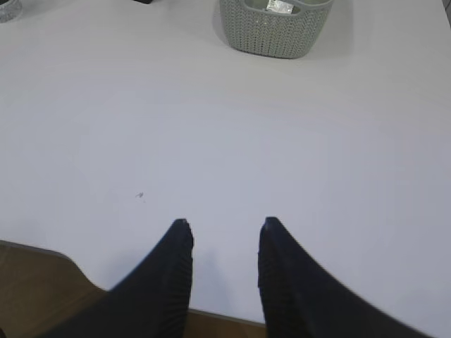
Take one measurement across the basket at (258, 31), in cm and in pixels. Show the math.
True size ≈ 12.9 cm
Edges: (224, 29), (320, 29)
Size in the image = 320 − 224 = 96 px
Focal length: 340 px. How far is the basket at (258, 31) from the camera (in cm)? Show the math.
Distance = focal length × true size ÷ size in the image = 340 × 12.9 ÷ 96 = 45.7 cm
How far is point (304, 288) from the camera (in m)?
0.076
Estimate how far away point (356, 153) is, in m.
0.407
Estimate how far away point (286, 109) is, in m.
0.442
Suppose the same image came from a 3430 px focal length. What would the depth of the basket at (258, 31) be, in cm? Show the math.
Distance = focal length × true size ÷ size in the image = 3430 × 12.9 ÷ 96 = 460.9 cm
